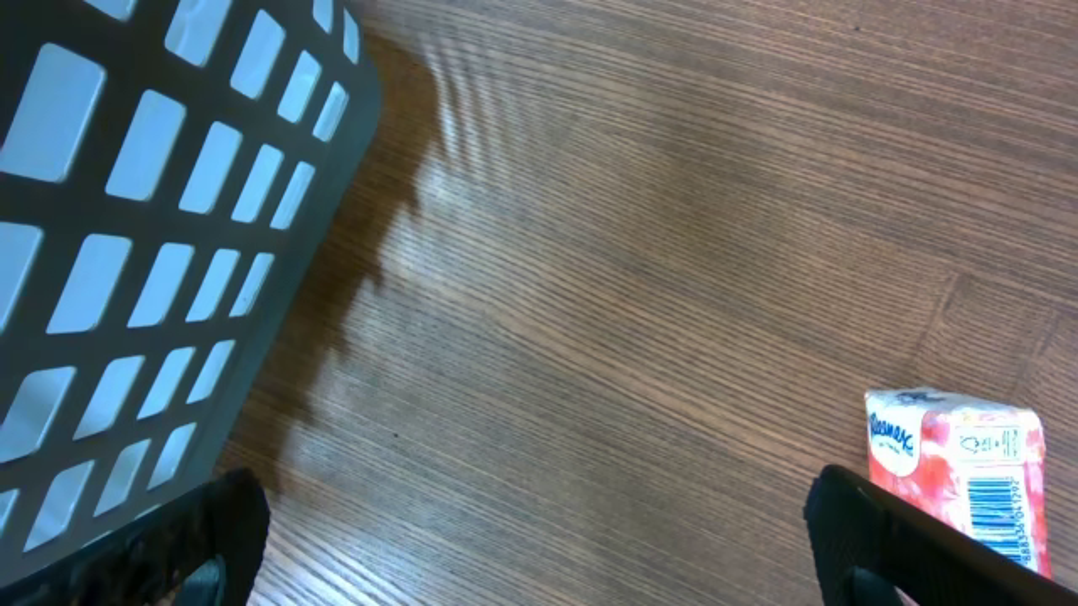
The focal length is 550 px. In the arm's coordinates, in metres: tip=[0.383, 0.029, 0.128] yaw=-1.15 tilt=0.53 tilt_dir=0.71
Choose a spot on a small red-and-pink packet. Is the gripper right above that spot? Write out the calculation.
Small red-and-pink packet: pixel (955, 445)
Spot straight below the gripper: (593, 401)
Offset right in the picture ≈ 0.113 m
Offset up in the picture ≈ -0.005 m
Picture right, in the arm's axes = (cos(yaw), sin(yaw)) = (cos(-1.15), sin(-1.15)) = (0.408, -0.913)
Picture up, in the arm's axes = (-sin(yaw), cos(yaw)) = (0.913, 0.408)
Move = offset right * picture right + offset up * picture up = 0.113 * (0.408, -0.913) + (-0.005) * (0.913, 0.408) = (0.042, -0.105) m
New position = tip + move = (0.383, 0.029) + (0.042, -0.105) = (0.425, -0.076) m
Distance to move = sqrt(0.042^2 + (-0.105)^2) = 0.113 m
Lined up (within 0.02 m)? 0.113 >= 0.02, so no
